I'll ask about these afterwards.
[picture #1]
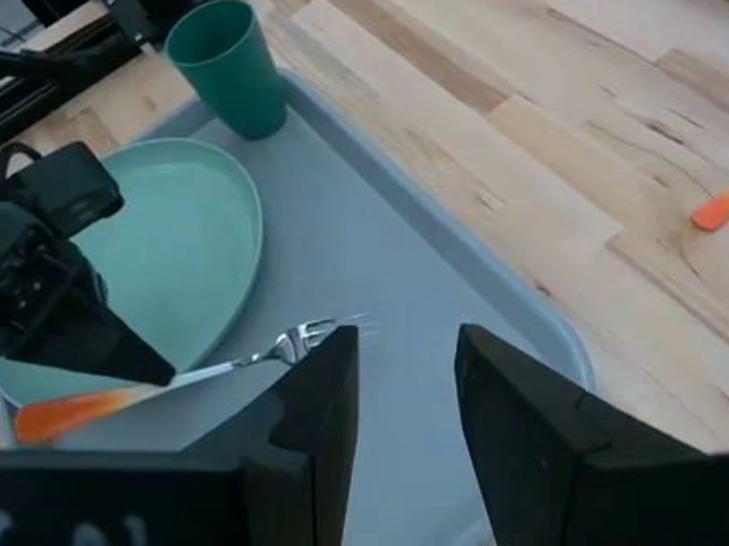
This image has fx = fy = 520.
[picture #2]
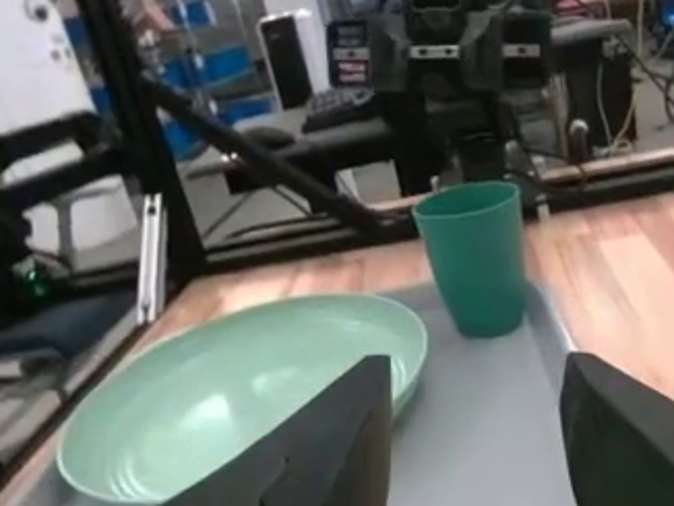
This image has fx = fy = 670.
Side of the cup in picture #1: left.
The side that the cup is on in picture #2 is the right.
